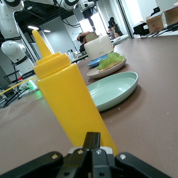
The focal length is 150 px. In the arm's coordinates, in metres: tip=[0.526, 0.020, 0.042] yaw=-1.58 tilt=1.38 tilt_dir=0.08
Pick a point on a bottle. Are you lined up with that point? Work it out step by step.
Bottle: pixel (67, 96)
Where the gripper would land, going straight down: (94, 141)
Gap right in the picture ≈ 0.009 m (measured parallel to the ground, though from here the point appears left of the landing spot)
Gap up in the picture ≈ -0.024 m (measured parallel to the ground, though from here the point appears above the landing spot)
Picture right, in the arm's axes = (cos(yaw), sin(yaw)) = (cos(-1.58), sin(-1.58)) = (-0.009, -1.000)
Picture up, in the arm's axes = (-sin(yaw), cos(yaw)) = (1.000, -0.009)
Move = gap right · picture right + gap up · picture up = 0.009 · (-0.009, -1.000) + (-0.024) · (1.000, -0.009) = (-0.024, -0.009) m
New position = tip + move = (0.526, 0.020) + (-0.024, -0.009) = (0.502, 0.011) m
Length of the move = √((-0.024)² + (-0.009)²) = 0.026 m
Lined up (within 0.02 m)? 0.026 ≥ 0.02, so no
